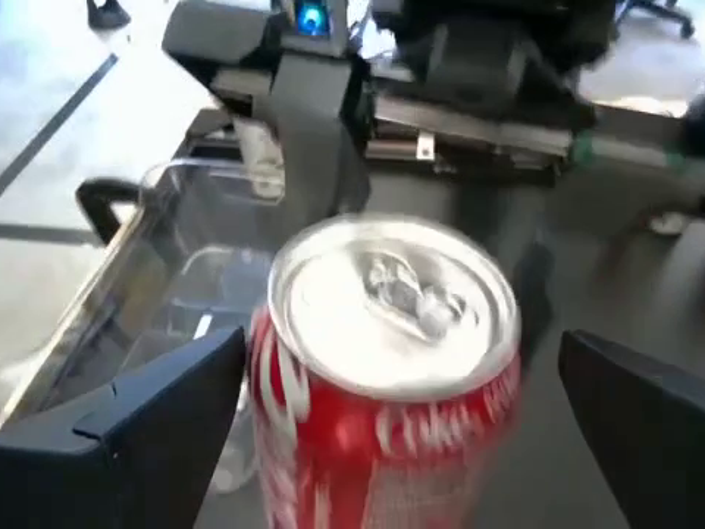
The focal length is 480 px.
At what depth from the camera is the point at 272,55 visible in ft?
0.462

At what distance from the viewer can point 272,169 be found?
1.681 feet

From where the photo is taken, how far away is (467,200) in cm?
54.7

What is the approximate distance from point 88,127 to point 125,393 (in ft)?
7.950

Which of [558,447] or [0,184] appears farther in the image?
[0,184]

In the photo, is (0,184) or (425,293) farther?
(0,184)

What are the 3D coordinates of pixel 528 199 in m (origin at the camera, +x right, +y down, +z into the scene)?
(0.202, -0.075, 0.542)

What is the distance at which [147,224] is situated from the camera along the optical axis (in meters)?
0.482

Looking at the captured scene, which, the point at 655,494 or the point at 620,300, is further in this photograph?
the point at 620,300

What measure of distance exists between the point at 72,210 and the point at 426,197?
65.19 inches

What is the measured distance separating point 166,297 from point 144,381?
425 mm

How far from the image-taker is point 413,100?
14.8cm

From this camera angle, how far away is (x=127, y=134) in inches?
81.48

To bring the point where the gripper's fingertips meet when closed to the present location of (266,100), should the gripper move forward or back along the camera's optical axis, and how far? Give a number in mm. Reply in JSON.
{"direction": "forward", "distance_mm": 34}

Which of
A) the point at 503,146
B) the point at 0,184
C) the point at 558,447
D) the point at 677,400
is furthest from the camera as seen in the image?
the point at 0,184

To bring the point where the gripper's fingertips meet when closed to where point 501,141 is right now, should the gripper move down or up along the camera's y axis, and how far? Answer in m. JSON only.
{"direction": "up", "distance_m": 0.057}

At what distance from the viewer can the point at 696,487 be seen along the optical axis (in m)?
0.068

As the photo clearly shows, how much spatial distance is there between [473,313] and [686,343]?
42.3 centimetres

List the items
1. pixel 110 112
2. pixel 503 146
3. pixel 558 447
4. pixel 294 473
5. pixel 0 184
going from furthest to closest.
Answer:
pixel 110 112 > pixel 0 184 > pixel 558 447 > pixel 503 146 > pixel 294 473

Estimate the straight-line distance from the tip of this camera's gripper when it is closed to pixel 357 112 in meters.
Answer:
0.076

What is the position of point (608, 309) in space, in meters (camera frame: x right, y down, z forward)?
(0.243, 0.042, 0.443)

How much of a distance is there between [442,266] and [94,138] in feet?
7.593

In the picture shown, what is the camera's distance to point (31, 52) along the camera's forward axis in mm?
2607

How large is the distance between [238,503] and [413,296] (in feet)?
1.042

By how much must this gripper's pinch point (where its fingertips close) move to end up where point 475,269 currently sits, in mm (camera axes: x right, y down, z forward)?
(16, -19, 0)

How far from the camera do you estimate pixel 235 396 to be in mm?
100

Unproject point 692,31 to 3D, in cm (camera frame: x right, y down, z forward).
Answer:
(183.6, -125.6, 251.2)
